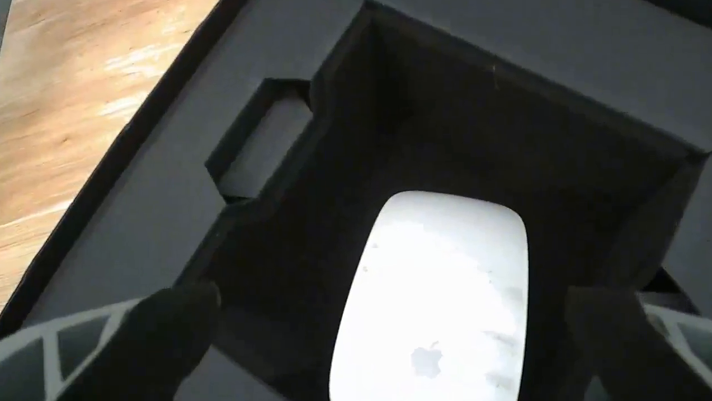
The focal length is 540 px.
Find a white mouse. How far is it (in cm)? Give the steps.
Pixel: (432, 332)
Edges: (342, 313), (524, 347)
Span in pixels = sqrt((524 - 342)^2 + (347 - 313)^2) = 185 px
Real span ≈ 5.7 cm
Depth = focal length * real span / span in pixels = 540 * 5.7 / 185 = 16.6 cm
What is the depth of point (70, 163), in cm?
36.1
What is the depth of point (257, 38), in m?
0.193
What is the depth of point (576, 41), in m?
0.173
